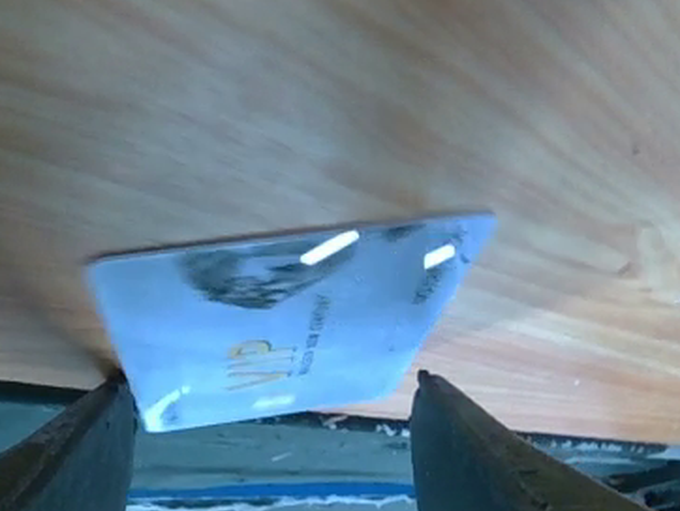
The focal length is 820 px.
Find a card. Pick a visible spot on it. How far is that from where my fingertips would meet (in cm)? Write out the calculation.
Where the fingertips would meet: at (268, 387), depth ≈ 14.9 cm
Card: at (269, 325), depth ≈ 12.5 cm
Ahead = object depth − fingertip depth = 12.5 − 14.9 = -2.4 cm
Right of the fingertips ≈ 0.0 cm
Down from the fingertips ≈ -1.2 cm
Distance = √(ahead² + right² + down²) = √((-2.4)² + 0.0² + (-1.2)²) = 2.7 cm
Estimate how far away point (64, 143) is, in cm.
7.3
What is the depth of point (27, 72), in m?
0.063
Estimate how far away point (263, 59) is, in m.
0.066
